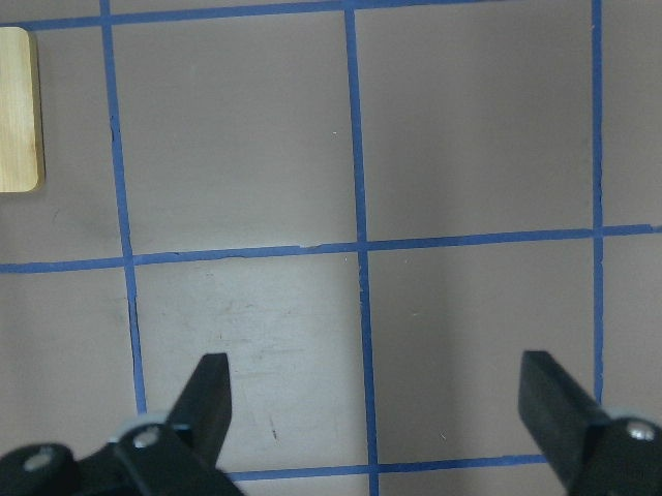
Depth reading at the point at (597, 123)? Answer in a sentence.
The range from the camera to the point at (597, 123) is 48.4 centimetres.
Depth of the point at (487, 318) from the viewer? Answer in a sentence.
From the viewpoint of this photo, the point at (487, 318) is 50.4 centimetres away.
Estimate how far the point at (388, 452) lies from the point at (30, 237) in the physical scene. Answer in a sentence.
The real-world distance between the point at (30, 237) and the point at (388, 452) is approximately 43.7 centimetres.
